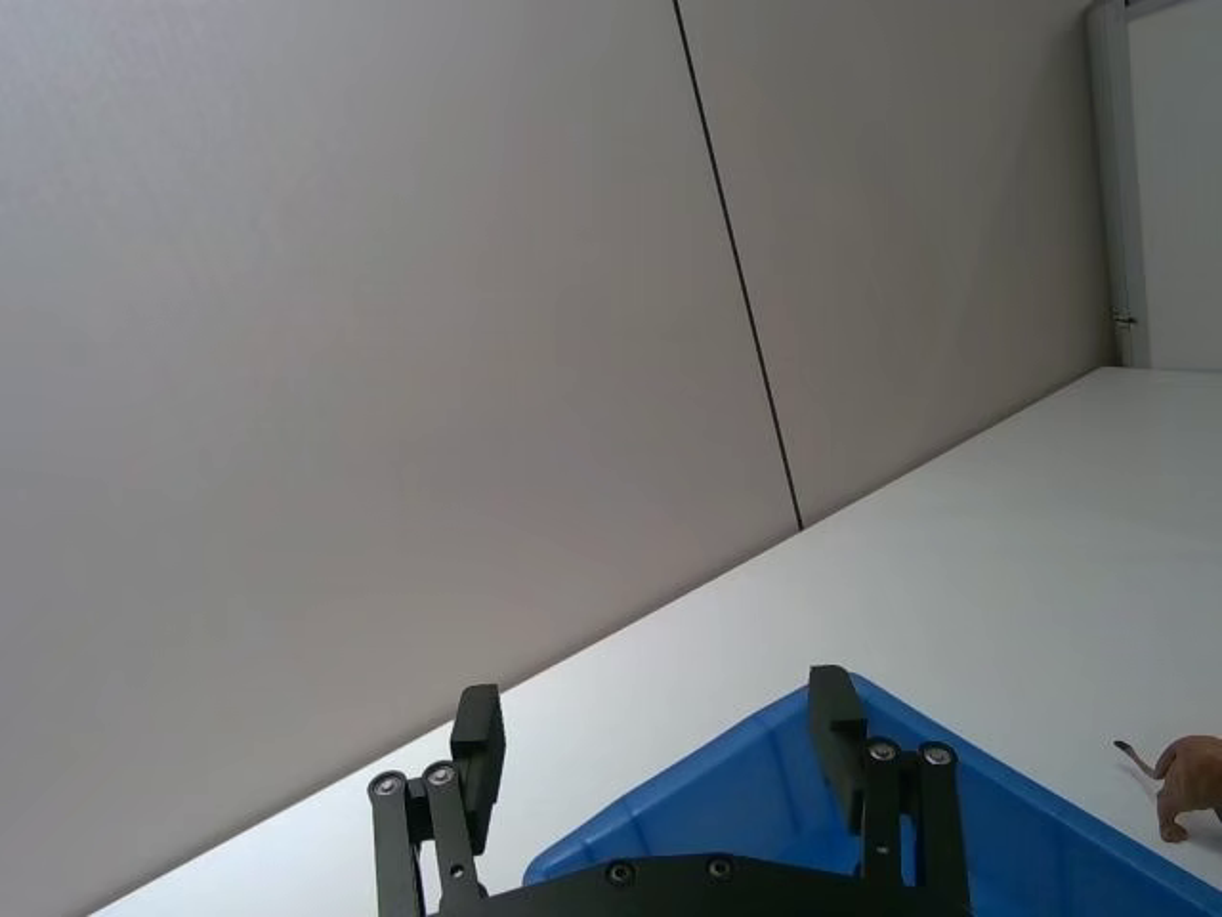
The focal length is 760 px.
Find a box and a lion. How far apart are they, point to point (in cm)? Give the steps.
Box: at (995, 812), depth ≈ 28.2 cm
Lion: at (1190, 778), depth ≈ 29.3 cm
Offset across the image ≈ 8.3 cm
Depth offset = 29.3 - 28.2 = 1.1 cm
Total distance = sqrt(offset across the image^2 + depth offset^2) = sqrt(8.3^2 + 1.1^2) = 8.4 cm
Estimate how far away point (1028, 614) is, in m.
0.470
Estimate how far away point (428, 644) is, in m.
0.510
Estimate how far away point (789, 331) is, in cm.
61.4
